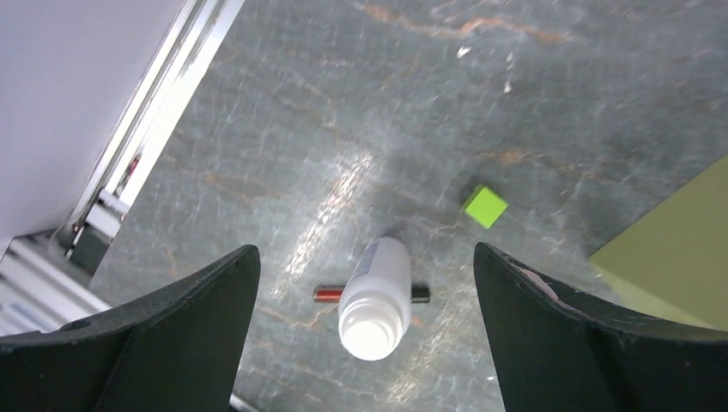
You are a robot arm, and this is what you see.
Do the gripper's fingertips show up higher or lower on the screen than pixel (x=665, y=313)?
Higher
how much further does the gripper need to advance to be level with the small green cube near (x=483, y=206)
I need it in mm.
Approximately 108 millimetres
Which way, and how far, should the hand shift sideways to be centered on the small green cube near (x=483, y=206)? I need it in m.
0.094 metres to the right
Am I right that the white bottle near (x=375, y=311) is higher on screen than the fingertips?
No
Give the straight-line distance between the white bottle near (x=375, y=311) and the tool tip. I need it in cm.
Approximately 5.0 centimetres
